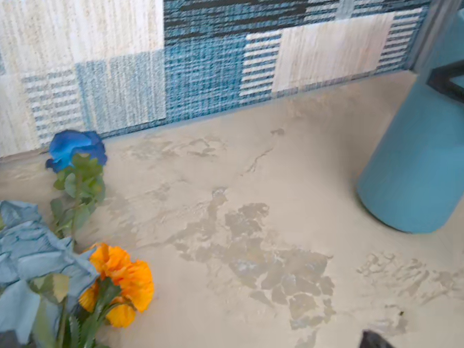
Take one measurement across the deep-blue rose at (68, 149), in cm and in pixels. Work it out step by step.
True size ≈ 6.1 cm
Endpoints: (49, 153), (103, 144)
Size in the image = √((103 - 49)² + (153 - 144)²) = 55 px
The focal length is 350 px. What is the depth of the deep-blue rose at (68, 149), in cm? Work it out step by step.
Distance = focal length × true size / size in the image = 350 × 6.1 / 55 = 38.8 cm
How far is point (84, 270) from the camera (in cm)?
26.0
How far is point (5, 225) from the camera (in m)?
0.319
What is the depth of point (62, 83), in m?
0.478
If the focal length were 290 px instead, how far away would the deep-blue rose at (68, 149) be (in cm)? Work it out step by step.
Distance = focal length × true size / size in the image = 290 × 6.1 / 55 = 32.2 cm
